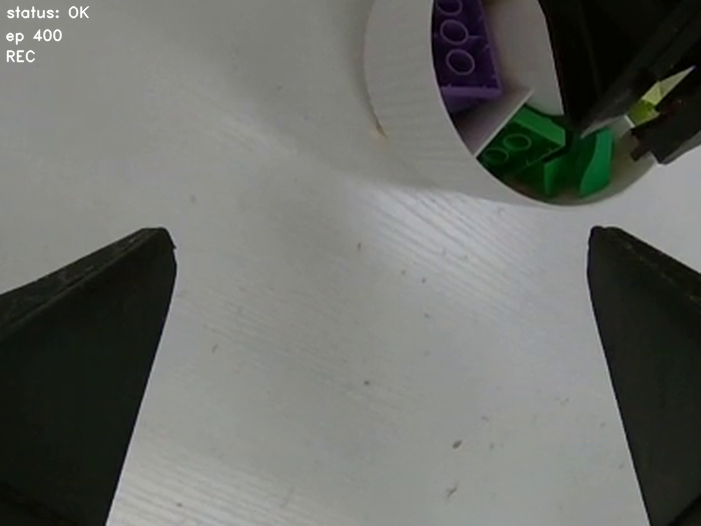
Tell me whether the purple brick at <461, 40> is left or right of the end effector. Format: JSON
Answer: {"result": "right"}
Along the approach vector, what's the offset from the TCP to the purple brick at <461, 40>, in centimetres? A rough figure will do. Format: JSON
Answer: {"result_cm": 16}
